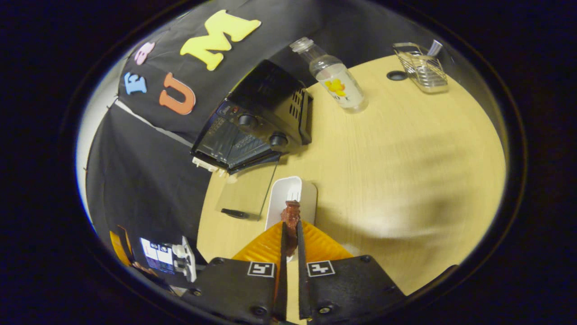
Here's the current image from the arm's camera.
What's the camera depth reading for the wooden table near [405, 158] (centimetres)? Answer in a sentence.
The distance between the lens and the wooden table near [405, 158] is 17.0 centimeters.
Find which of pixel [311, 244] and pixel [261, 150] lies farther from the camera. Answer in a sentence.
Of pixel [311, 244] and pixel [261, 150], the more remote from the camera is pixel [261, 150].
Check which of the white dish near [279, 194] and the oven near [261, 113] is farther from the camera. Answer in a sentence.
Looking at the white dish near [279, 194] and the oven near [261, 113], the one further back is the white dish.
